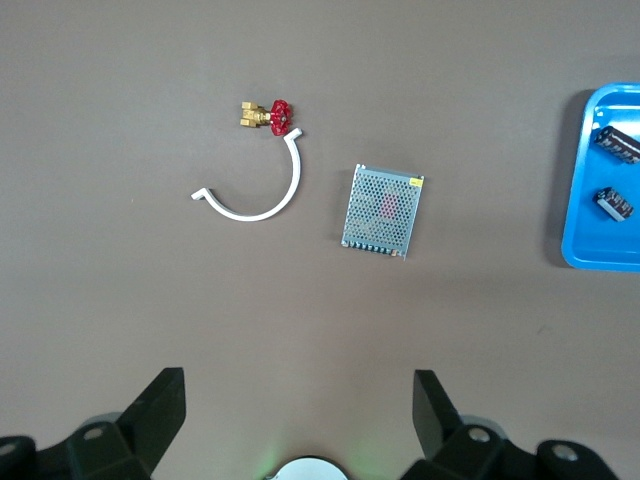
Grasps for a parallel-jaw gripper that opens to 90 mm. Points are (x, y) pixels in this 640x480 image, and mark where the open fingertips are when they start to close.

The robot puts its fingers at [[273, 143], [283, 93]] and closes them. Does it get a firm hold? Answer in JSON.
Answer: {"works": true}

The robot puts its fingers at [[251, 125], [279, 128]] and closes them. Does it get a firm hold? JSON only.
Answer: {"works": false, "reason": "finger_hits_object"}

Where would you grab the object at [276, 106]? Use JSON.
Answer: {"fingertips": [[267, 118], [296, 120]]}

